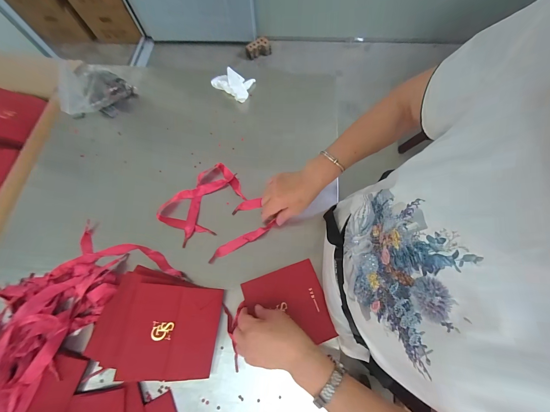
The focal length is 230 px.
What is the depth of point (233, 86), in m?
0.59
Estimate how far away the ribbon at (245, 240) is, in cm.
47.1
